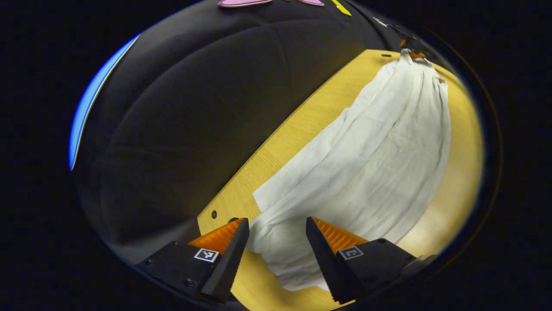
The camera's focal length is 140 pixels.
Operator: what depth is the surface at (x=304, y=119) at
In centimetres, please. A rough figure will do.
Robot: 30
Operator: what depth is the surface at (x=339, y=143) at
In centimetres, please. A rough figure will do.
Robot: 20
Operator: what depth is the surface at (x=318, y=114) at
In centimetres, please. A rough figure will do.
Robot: 28
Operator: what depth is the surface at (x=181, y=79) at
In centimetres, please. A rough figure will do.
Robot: 12
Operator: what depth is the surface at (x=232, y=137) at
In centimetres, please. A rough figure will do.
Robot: 26
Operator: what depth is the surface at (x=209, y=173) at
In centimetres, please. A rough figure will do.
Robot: 27
